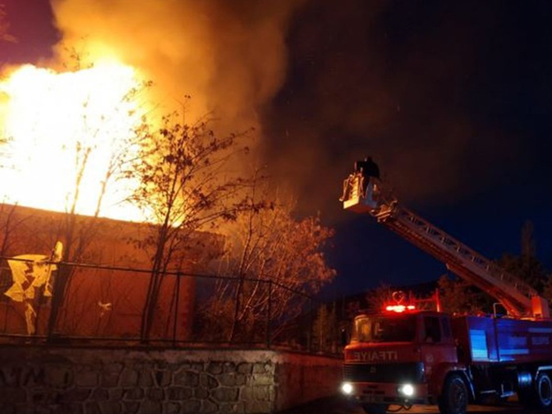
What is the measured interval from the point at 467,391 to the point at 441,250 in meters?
5.51

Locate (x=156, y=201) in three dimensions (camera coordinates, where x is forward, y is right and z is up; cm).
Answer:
(1287, -282, 13)

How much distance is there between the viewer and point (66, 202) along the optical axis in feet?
43.5

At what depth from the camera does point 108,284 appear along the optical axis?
13842mm

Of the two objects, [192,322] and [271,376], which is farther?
[192,322]

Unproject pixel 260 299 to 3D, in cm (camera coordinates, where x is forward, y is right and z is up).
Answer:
(1814, -51, -314)

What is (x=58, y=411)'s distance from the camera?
965cm

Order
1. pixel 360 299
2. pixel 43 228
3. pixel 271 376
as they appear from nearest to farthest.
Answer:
pixel 271 376
pixel 43 228
pixel 360 299

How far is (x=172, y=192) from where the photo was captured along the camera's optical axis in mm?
12816

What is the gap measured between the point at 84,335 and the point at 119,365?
279 cm

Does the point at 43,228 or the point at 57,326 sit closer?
the point at 57,326

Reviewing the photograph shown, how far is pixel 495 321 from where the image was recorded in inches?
567

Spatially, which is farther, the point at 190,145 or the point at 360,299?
the point at 360,299

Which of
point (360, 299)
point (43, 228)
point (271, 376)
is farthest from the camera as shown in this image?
point (360, 299)

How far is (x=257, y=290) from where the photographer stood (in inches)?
717

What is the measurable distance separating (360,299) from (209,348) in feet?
144

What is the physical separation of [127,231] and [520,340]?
11628 mm

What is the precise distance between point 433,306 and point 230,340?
5.69 meters

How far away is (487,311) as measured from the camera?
120ft

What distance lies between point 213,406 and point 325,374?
439 cm

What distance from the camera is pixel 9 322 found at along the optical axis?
14.5 m

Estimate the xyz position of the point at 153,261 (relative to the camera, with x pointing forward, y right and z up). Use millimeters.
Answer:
(13549, -3036, -1368)

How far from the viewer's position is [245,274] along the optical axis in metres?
17.9
